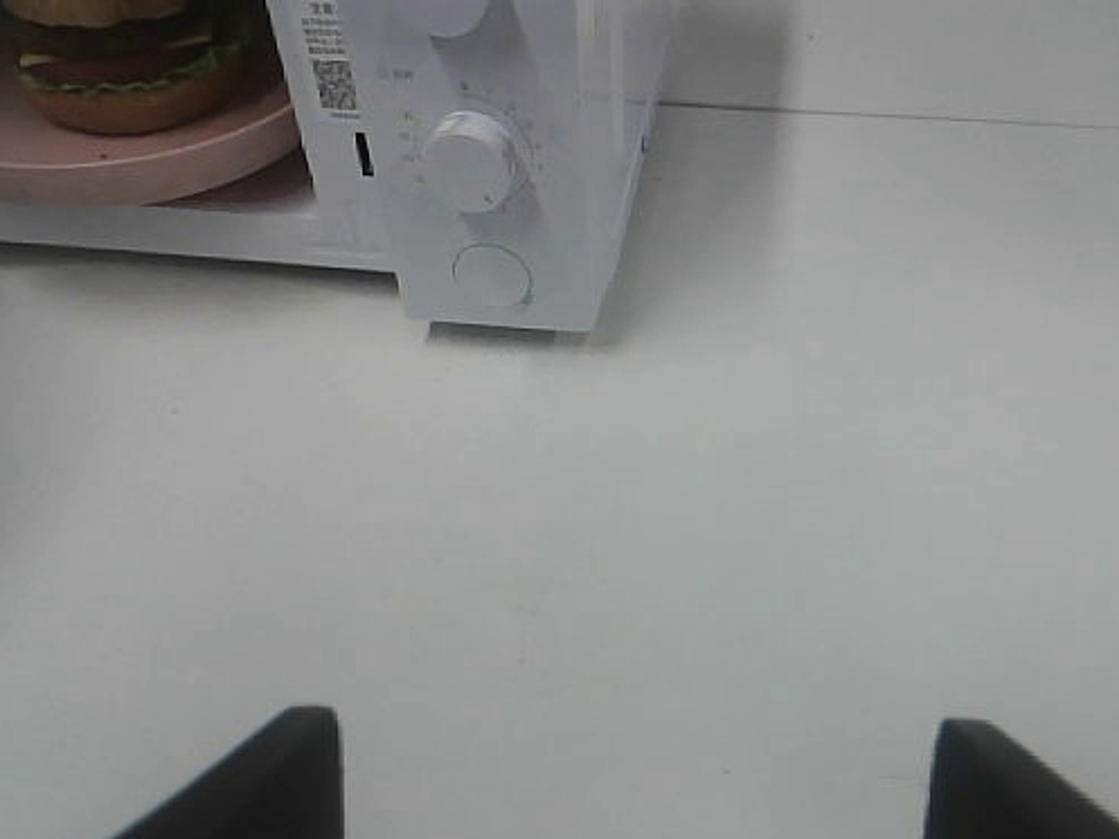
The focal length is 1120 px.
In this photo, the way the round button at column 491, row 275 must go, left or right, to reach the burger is left.
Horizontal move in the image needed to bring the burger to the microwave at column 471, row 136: right.
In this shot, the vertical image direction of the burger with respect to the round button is up.
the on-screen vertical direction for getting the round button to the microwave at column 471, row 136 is up
